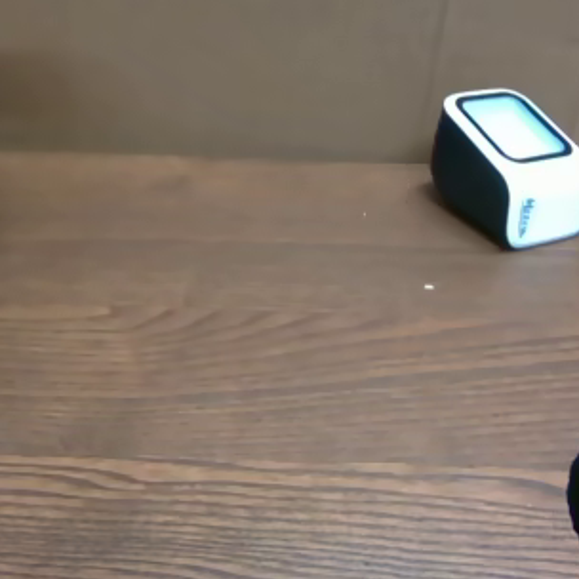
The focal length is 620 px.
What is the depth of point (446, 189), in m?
0.530
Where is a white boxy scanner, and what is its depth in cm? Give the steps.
Pixel: (513, 168)
Edge pixels: (443, 110), (575, 236)
Apparent size = √((575 − 443)² + (236 − 110)²) = 182 px
Actual size ≈ 14.5 cm
Distance from the camera = focal length × actual size ÷ apparent size = 620 × 14.5 ÷ 182 = 49.4 cm
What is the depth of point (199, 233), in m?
0.488
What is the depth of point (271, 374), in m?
0.352
